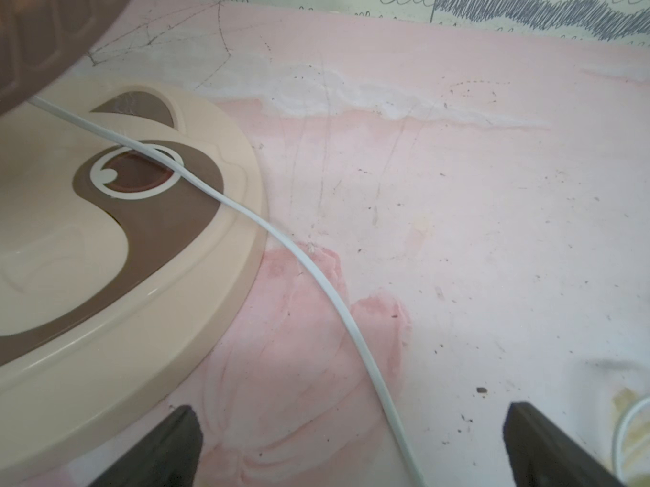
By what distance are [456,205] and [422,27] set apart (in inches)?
9.16

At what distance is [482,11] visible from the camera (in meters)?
0.35

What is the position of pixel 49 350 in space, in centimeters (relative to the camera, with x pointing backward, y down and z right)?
(-12.9, 3.7, -10.1)

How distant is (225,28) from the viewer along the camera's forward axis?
1.042ft

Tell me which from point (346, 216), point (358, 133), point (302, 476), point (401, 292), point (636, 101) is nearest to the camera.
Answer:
point (302, 476)

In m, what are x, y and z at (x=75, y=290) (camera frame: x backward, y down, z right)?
(-0.140, 0.018, -0.100)

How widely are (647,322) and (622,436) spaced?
0.215 feet

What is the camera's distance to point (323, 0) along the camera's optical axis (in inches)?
14.32

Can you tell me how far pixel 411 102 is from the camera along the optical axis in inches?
10.22

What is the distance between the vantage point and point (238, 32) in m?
0.31

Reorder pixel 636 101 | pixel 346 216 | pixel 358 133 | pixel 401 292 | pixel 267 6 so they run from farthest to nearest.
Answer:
pixel 267 6 > pixel 636 101 > pixel 358 133 > pixel 346 216 > pixel 401 292

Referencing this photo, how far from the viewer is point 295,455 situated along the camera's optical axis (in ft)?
0.43

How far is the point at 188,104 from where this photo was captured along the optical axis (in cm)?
21.7

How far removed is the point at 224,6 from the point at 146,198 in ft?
0.91

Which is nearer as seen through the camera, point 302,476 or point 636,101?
point 302,476

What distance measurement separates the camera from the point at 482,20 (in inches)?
13.94

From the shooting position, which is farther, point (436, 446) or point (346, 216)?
point (346, 216)

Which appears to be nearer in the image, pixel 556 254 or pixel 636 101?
pixel 556 254

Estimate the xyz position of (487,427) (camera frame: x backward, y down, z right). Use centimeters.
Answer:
(-13.4, 7.5, 7.1)

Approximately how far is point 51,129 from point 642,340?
1.046 ft

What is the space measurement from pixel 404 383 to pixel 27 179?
197 mm

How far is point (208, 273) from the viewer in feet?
0.49

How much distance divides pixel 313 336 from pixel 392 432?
5.2 cm
